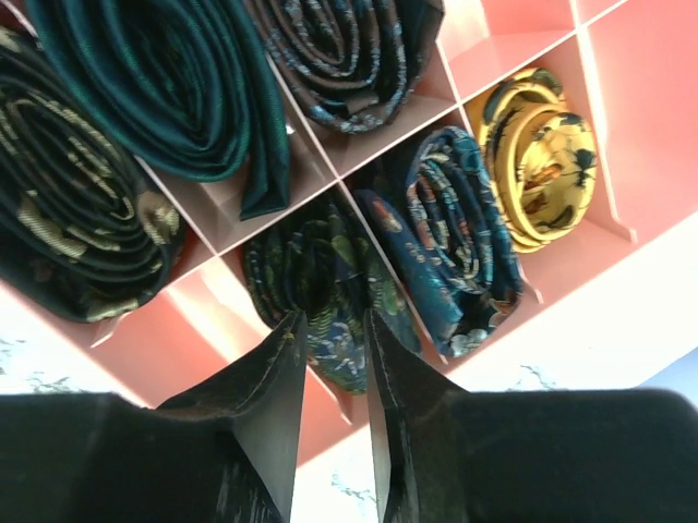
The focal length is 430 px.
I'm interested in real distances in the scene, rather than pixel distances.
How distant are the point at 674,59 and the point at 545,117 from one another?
0.257 ft

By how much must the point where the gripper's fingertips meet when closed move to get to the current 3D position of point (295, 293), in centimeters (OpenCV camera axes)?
(-2.2, -0.5, 5.9)

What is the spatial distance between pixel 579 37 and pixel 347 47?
99 mm

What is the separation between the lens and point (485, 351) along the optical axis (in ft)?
0.720

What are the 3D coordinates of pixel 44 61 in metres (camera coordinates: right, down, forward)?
(-0.097, -0.064, 0.134)

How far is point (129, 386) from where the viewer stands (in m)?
0.173

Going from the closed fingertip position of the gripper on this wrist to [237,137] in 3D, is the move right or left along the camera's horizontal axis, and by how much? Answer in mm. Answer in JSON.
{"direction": "left", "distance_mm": 35}

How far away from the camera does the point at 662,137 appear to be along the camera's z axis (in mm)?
224

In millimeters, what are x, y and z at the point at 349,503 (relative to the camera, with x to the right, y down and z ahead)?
(-2, 212, 375)

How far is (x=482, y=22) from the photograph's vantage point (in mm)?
220

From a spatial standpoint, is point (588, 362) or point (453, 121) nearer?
point (453, 121)

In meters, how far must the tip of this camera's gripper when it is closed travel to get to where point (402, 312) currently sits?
0.051

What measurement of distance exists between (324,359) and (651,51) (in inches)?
8.38

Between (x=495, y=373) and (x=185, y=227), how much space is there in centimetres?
27.9

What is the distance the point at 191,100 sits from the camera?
14.9 centimetres

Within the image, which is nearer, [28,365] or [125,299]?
[125,299]

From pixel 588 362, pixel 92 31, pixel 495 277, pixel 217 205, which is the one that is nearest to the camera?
pixel 92 31

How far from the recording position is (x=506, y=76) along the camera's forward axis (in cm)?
17.5

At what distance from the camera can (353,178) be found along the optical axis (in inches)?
7.64

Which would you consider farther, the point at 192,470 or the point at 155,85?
the point at 155,85

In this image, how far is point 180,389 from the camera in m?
0.206

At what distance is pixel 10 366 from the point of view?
0.790 ft

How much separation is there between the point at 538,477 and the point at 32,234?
0.185 meters

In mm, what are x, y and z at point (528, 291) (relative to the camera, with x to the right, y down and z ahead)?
(93, 15, 225)

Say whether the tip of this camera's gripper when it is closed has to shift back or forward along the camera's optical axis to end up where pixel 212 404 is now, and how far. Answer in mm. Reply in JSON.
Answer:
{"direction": "back", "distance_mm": 77}

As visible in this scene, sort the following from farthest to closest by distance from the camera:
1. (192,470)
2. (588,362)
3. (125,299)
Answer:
(588,362)
(125,299)
(192,470)

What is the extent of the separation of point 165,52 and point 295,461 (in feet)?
0.444
